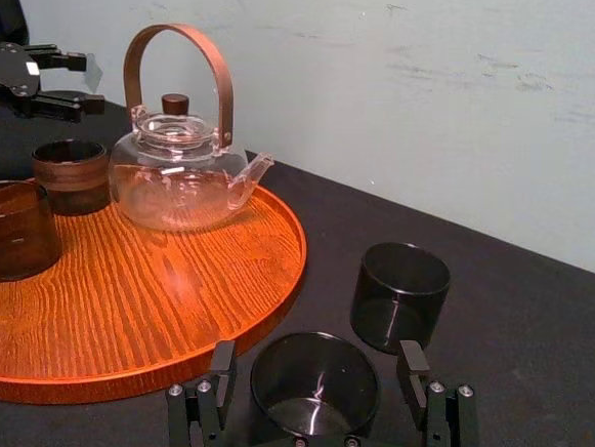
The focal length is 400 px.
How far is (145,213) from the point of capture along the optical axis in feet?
1.30

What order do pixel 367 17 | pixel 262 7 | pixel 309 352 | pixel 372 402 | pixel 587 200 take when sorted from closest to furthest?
1. pixel 372 402
2. pixel 309 352
3. pixel 587 200
4. pixel 367 17
5. pixel 262 7

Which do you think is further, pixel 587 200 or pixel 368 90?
pixel 368 90

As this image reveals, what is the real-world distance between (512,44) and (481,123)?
82mm

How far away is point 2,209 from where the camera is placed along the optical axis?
35.2 centimetres

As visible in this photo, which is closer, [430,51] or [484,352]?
[484,352]

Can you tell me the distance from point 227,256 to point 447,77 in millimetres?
310

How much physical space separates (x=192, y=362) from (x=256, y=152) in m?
0.44

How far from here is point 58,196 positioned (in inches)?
15.87

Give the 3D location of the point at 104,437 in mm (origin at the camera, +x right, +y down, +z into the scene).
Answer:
(-109, 121, 225)

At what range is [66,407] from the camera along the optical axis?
0.782ft

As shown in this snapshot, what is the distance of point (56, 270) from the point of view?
34.2 cm

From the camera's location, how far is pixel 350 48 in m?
0.50

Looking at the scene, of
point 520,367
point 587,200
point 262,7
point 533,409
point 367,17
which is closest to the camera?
point 533,409

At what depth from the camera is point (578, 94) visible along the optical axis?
1.267ft

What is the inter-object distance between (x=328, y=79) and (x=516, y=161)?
9.98 inches

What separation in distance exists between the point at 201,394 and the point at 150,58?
713mm

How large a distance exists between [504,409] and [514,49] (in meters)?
0.34

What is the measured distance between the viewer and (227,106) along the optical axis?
1.224 feet

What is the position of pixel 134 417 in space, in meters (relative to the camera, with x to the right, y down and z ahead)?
(-0.096, 0.115, 0.236)

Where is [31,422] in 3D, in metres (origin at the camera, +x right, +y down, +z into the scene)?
(-0.152, 0.114, 0.229)

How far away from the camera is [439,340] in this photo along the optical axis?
31.4 centimetres

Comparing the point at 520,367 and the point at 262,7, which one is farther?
the point at 262,7
